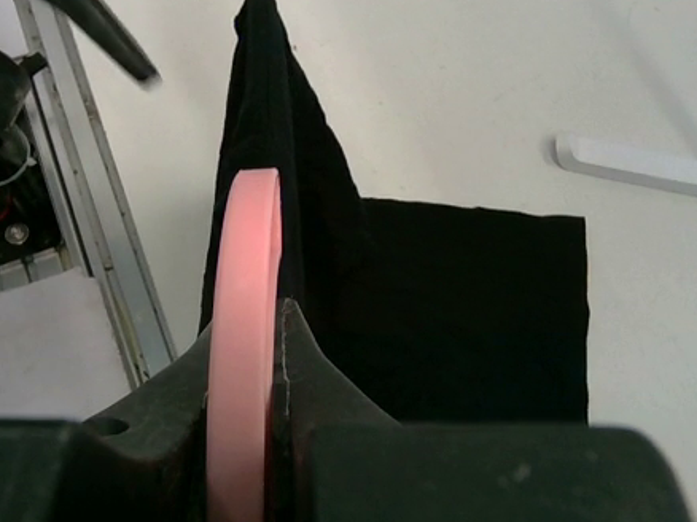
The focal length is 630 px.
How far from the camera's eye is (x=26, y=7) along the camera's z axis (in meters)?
0.610

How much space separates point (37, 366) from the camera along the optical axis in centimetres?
48.8

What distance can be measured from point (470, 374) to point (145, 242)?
0.994 feet

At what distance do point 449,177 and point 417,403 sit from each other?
0.219 meters

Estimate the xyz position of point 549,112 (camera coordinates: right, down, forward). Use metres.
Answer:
(0.205, -0.153, 0.652)

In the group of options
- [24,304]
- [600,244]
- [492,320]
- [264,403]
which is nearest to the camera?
[264,403]

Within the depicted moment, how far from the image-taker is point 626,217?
24.54 inches

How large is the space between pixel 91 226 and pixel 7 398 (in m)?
0.161

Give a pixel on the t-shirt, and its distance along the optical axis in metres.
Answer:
(433, 311), 0.555 metres

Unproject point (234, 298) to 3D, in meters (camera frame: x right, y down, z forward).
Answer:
(-0.016, 0.005, 0.087)

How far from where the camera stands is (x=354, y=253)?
0.547 meters

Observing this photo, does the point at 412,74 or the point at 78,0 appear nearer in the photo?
the point at 78,0

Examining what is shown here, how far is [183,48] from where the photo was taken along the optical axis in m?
0.612

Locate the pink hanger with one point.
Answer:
(242, 311)

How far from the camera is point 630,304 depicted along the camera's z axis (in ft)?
1.942

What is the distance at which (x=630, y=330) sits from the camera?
58.3 centimetres

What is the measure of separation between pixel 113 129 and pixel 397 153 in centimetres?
27.3

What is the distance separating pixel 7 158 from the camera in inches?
19.15

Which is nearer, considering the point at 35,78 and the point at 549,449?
the point at 549,449
